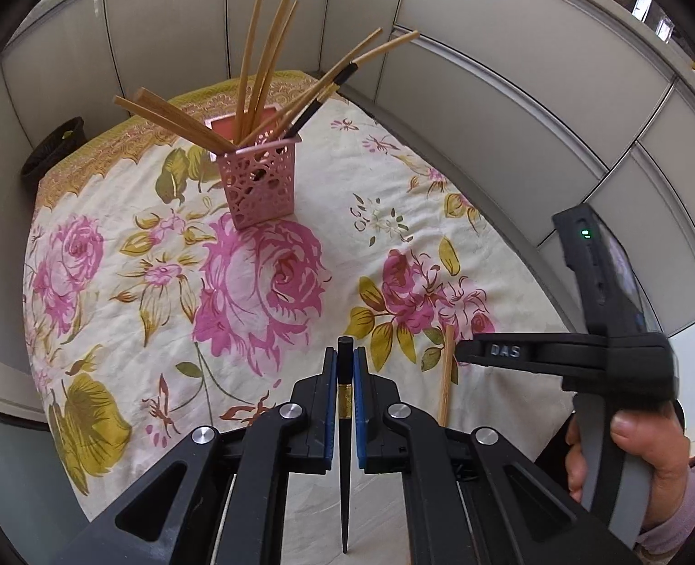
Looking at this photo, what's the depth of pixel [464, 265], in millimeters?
Looking through the camera, pixel [464, 265] is about 297 millimeters away.
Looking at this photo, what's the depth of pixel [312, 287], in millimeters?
Looking through the camera, pixel [312, 287] is about 263 millimeters away.
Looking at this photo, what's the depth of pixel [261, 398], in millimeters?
Looking through the camera, pixel [261, 398] is about 210 millimeters away.
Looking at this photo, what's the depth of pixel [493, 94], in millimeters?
Looking through the camera, pixel [493, 94] is about 518 millimeters away.
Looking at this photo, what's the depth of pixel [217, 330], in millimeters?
Looking through the camera, pixel [217, 330] is about 230 millimeters away.
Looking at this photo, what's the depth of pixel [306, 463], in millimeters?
Looking through the camera, pixel [306, 463] is about 63 millimeters away.
